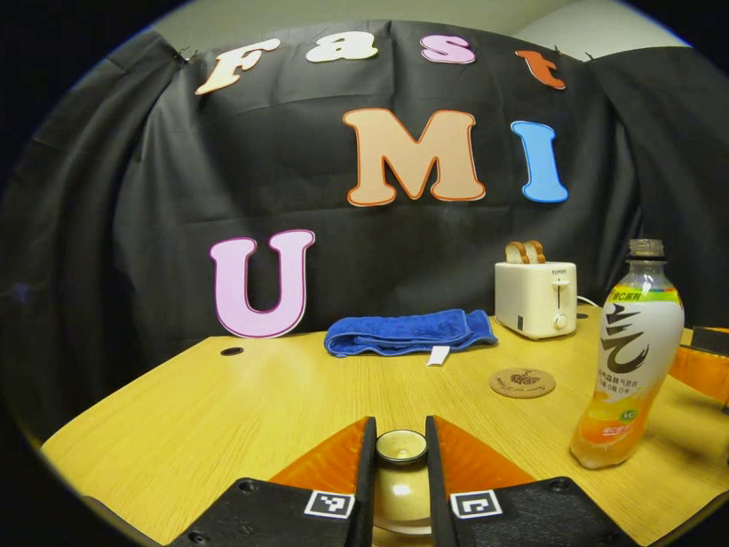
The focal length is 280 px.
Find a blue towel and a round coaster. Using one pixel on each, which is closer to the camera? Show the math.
Blue towel: at (385, 335), depth ≈ 60.1 cm
Round coaster: at (519, 381), depth ≈ 37.3 cm
Depths: 37.3 < 60.1
Closer: round coaster
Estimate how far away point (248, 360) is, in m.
0.534
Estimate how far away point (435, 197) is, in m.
0.774
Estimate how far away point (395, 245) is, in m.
0.797
